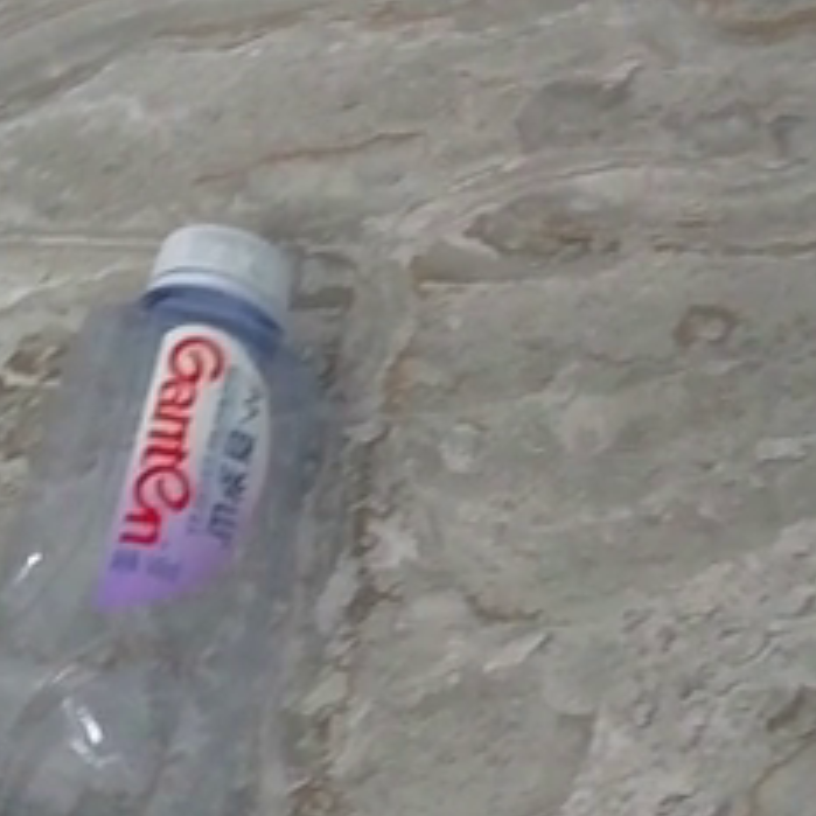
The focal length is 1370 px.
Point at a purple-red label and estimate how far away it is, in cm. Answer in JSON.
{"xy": [187, 492], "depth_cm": 27.0}
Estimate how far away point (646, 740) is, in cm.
27.3
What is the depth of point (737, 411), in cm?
30.2
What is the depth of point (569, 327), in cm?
32.3
